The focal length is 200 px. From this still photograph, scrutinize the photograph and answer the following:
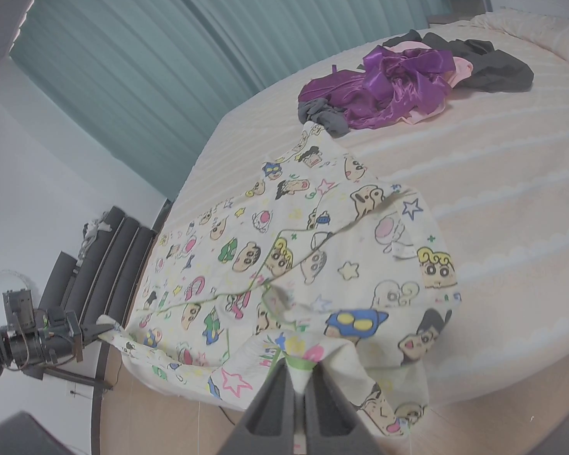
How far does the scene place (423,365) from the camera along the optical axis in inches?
4.59

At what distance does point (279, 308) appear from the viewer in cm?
20.1

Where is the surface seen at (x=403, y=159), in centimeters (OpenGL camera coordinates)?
(16.9, 10.3, -25.7)

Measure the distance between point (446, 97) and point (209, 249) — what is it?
1.825 feet

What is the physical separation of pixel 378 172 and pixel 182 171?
2183 millimetres

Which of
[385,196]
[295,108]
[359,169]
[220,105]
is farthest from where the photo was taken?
[220,105]

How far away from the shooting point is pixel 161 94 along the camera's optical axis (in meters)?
1.378

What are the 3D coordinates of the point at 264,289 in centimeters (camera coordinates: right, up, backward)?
(-2.4, -7.3, -22.8)

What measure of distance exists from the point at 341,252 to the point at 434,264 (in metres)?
0.097

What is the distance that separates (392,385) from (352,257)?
0.130 metres

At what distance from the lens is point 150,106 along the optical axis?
1.439 metres

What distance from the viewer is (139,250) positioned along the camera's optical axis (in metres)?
1.729

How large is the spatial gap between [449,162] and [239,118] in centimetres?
98.6

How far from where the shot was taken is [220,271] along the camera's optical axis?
31.3cm

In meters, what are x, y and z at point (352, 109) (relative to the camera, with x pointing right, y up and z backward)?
(0.128, 0.233, -0.351)

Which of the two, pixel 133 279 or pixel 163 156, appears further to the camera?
pixel 163 156

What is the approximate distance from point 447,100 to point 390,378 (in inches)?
18.24

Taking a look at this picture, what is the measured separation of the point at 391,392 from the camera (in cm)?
10.6

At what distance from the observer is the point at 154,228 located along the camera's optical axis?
77.29 inches

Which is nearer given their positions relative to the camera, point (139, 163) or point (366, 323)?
point (366, 323)

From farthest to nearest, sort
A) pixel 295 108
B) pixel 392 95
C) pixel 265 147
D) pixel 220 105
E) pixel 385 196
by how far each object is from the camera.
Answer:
pixel 220 105
pixel 295 108
pixel 265 147
pixel 392 95
pixel 385 196

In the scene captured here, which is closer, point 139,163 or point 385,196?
point 385,196

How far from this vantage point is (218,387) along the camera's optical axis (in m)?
0.117
